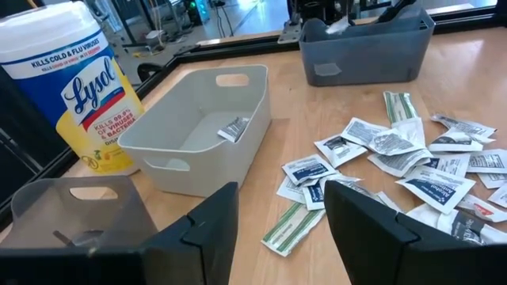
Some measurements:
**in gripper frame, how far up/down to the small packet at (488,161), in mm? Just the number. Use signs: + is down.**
46

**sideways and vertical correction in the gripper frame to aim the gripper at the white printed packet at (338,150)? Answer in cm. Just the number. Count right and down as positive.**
(9.0, 5.6)

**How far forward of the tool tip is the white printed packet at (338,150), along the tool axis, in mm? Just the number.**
193

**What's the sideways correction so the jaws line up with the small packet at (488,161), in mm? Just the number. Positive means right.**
221

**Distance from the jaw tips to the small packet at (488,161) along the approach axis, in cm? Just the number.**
13.7

